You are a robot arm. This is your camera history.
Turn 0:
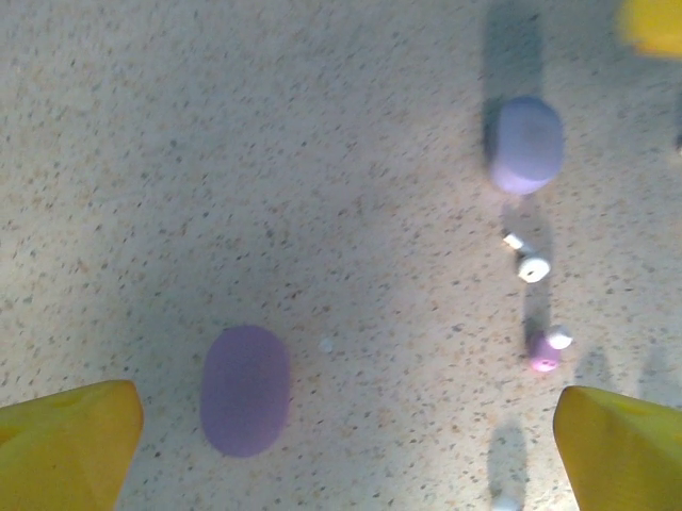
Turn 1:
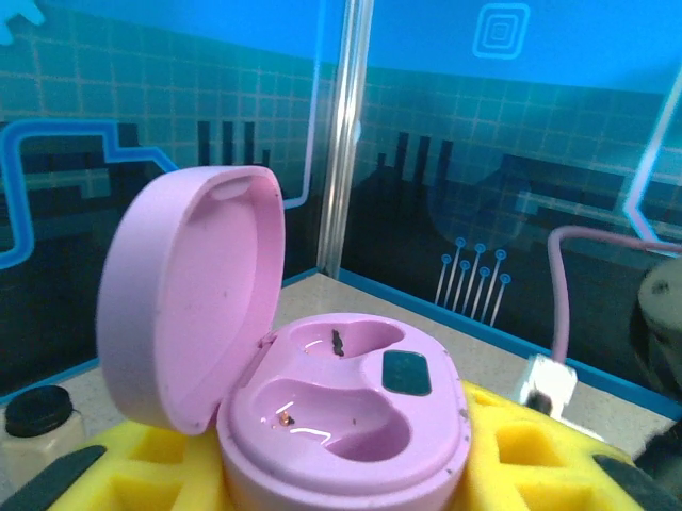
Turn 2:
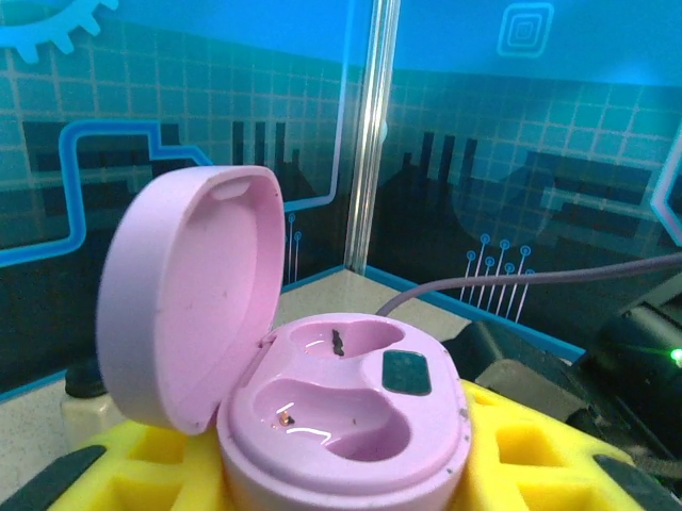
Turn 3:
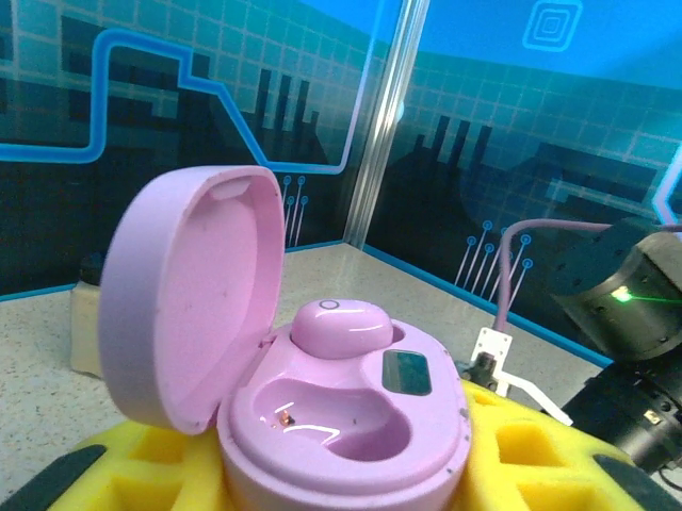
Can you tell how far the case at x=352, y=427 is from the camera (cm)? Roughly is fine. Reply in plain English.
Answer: The case at x=352, y=427 sits about 7 cm away.
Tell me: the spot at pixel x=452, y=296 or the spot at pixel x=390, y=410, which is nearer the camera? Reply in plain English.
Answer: Should be the spot at pixel x=390, y=410.
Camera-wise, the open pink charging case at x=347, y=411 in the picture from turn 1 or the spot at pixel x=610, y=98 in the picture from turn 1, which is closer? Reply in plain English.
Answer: The open pink charging case at x=347, y=411 in the picture from turn 1, it seems.
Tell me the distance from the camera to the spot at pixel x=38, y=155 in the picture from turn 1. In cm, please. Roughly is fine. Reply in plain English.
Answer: I'd estimate 44 cm.
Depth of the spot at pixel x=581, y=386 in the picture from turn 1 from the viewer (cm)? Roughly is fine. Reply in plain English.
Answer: 60 cm from the camera.
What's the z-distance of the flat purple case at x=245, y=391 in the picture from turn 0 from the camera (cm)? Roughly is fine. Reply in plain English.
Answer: It's roughly 19 cm from the lens.
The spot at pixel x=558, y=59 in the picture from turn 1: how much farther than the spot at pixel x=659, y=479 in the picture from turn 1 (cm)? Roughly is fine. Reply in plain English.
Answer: The spot at pixel x=558, y=59 in the picture from turn 1 is 40 cm farther back.
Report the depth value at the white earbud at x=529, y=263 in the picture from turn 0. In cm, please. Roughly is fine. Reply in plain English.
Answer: Around 23 cm.
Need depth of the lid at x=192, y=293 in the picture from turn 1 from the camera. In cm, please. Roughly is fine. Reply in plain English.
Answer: Looks like 7 cm.
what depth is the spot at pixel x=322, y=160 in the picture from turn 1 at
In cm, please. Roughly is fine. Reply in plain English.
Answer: I'd estimate 82 cm.
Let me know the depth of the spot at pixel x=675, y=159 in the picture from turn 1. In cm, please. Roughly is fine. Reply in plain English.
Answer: 55 cm from the camera.
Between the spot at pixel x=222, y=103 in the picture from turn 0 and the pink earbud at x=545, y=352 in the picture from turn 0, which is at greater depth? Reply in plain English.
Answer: It would be the spot at pixel x=222, y=103 in the picture from turn 0.
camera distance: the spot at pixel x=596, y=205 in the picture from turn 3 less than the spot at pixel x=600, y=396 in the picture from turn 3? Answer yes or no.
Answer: no
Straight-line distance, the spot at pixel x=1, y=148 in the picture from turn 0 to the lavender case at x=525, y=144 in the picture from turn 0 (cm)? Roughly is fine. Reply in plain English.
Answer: They're about 31 cm apart.
